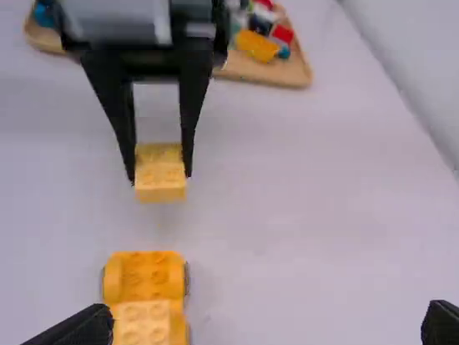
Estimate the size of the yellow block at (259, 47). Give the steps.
Real span ≈ 6.6 cm
Edges: (237, 35), (275, 56)
Span in the image = √((275 - 237)² + (56 - 35)²) = 43 px
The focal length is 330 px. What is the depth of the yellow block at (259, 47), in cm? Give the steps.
Depth = focal length × real span / span in the image = 330 × 6.6 / 43 = 50.7 cm
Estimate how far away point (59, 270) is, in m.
0.25
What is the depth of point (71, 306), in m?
0.24
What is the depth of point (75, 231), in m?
0.27
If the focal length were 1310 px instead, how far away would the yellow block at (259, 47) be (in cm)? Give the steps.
Depth = focal length × real span / span in the image = 1310 × 6.6 / 43 = 201.1 cm
